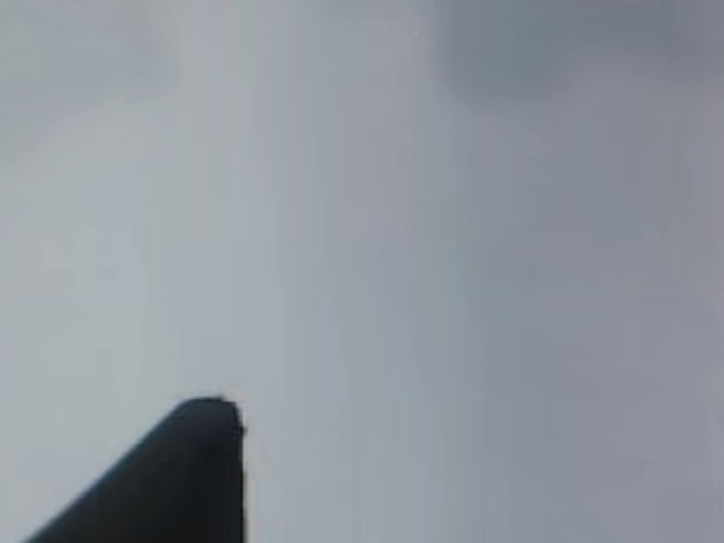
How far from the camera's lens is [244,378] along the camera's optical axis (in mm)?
266

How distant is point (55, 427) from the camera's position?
265 mm

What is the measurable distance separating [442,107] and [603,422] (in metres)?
0.08

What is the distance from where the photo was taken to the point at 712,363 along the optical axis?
0.27 m

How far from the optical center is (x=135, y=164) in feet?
0.85

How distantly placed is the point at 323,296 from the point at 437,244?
0.03 meters

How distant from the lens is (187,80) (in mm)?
258

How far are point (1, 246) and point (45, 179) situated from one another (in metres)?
0.02

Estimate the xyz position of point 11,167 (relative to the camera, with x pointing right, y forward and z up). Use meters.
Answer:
(-0.071, 0.258, 0.022)

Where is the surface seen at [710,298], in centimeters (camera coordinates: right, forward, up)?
(7.8, 27.1, -0.6)

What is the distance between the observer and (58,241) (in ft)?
0.85

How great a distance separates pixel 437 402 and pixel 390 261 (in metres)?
0.03

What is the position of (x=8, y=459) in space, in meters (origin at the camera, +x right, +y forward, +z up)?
(-0.072, 0.265, -0.038)

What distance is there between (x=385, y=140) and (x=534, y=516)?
0.294ft

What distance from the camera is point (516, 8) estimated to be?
26.0 centimetres

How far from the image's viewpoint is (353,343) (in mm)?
267

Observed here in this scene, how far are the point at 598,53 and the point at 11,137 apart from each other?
125mm

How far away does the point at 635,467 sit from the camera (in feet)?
0.90
